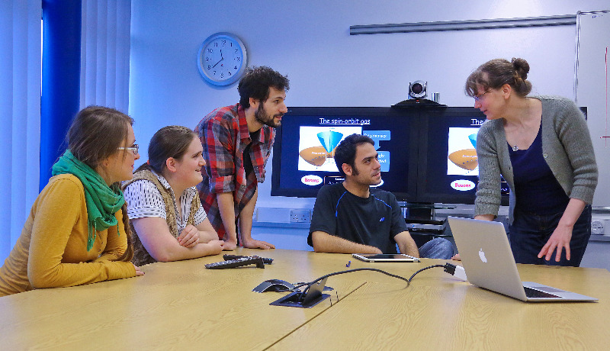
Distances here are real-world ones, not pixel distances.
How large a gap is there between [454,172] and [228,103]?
1717 millimetres

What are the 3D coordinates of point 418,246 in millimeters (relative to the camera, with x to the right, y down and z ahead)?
(688, 430, 3227)

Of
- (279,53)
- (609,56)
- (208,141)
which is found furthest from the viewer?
(279,53)

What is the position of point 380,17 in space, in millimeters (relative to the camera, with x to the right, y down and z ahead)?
(519, -1093, 3697)

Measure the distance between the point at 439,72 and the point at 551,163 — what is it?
170 centimetres

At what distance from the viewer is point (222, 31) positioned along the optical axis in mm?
3986

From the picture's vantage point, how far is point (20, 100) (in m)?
3.07

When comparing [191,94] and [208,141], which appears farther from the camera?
[191,94]

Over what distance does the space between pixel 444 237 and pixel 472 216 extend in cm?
33

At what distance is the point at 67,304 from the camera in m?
1.11

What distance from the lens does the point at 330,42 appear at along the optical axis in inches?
149

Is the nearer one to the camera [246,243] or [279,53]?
[246,243]

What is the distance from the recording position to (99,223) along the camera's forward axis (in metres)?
1.51

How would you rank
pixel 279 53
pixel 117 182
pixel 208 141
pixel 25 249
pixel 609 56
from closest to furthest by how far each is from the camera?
pixel 25 249 → pixel 117 182 → pixel 208 141 → pixel 609 56 → pixel 279 53

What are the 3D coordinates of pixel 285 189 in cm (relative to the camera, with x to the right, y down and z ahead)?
(-13, 9, 354)

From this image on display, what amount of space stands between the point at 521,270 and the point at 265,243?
106cm

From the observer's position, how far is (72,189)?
140 cm

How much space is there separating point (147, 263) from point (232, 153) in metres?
0.71

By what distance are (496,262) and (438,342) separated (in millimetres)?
465

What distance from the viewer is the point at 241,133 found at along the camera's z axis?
8.17ft

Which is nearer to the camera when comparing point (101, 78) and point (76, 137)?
point (76, 137)

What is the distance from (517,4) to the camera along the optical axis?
3.47 metres

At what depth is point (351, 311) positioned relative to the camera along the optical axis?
3.71 feet
